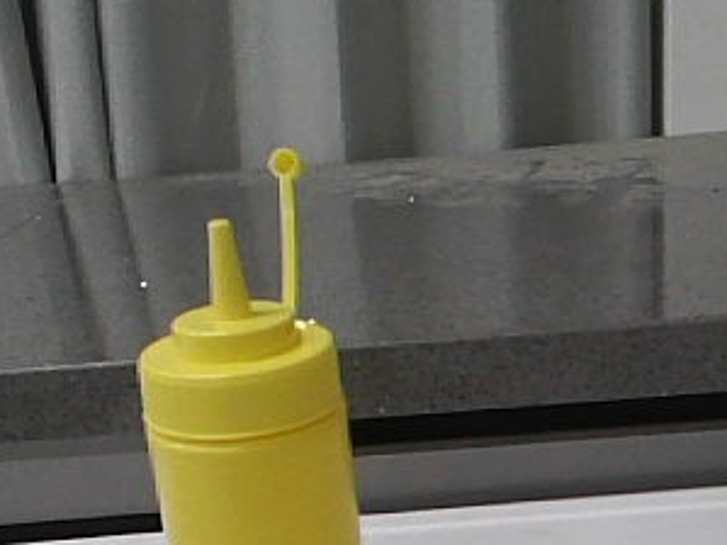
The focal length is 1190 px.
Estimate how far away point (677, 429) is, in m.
0.624
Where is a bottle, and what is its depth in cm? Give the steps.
Position in the image: (241, 388)
Endpoints: (162, 510), (354, 478)
Span in the image = sqrt((354 - 162)**2 + (510 - 478)**2) = 195 px
Physical span ~ 5.9 cm
Distance from the camera = focal length * physical span / span in the image = 1190 * 5.9 / 195 = 36.0 cm
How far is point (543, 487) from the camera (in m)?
0.633
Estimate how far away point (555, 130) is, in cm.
115.1
